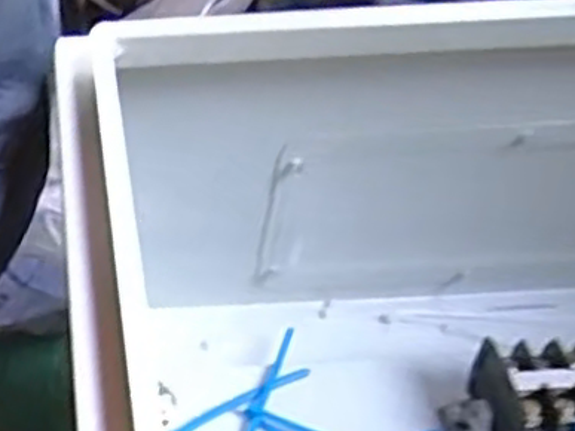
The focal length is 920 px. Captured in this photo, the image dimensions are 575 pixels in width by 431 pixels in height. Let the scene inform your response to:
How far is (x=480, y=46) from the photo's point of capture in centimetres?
37.0

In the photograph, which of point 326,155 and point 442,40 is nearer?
point 442,40

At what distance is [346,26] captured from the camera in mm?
348

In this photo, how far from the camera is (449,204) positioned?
0.468 m

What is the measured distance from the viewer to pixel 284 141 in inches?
15.99

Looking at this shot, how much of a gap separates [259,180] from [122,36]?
4.65 inches

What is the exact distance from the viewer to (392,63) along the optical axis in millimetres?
385

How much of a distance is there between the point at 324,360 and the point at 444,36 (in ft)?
0.581

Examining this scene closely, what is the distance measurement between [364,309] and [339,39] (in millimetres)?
192

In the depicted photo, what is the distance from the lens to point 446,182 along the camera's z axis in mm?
455

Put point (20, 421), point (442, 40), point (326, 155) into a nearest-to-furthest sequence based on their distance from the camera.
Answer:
point (442, 40), point (326, 155), point (20, 421)

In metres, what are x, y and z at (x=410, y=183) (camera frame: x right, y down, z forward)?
(0.053, -0.015, 0.452)

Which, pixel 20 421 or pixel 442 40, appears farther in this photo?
pixel 20 421

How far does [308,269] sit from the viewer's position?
48.1 cm

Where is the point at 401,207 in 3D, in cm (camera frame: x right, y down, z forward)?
(5.1, -0.4, 46.4)

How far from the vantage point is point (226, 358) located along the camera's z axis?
0.464 metres

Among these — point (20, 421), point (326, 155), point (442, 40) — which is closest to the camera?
point (442, 40)

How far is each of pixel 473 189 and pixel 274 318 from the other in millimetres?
115

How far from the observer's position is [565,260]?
1.682 ft

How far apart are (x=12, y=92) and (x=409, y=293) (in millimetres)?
257

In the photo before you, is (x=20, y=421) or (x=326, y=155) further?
(x=20, y=421)

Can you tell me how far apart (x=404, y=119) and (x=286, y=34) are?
3.58 inches

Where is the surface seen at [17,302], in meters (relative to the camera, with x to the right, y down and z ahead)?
(-0.175, 0.057, 0.578)
